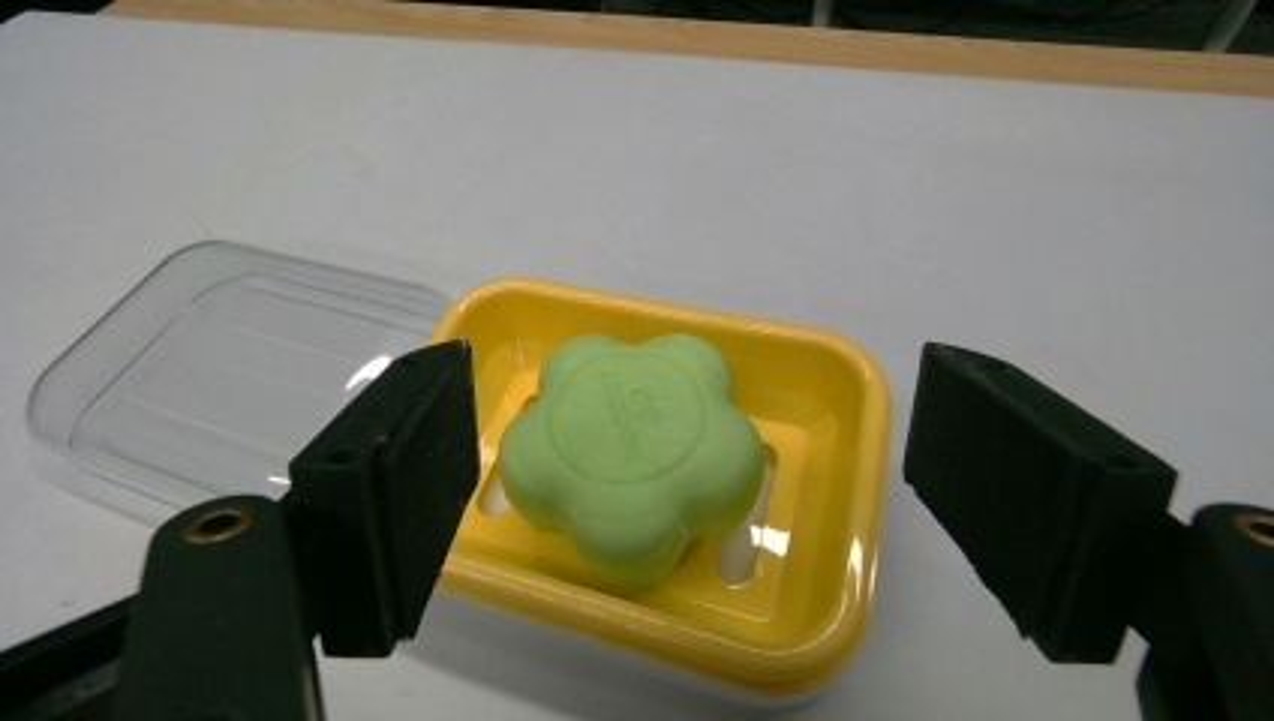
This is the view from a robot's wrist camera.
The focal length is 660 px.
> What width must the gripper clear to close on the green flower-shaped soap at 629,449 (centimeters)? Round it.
6 cm.
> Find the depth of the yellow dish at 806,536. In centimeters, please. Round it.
17 cm.
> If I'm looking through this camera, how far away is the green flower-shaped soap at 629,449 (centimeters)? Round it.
15 cm.
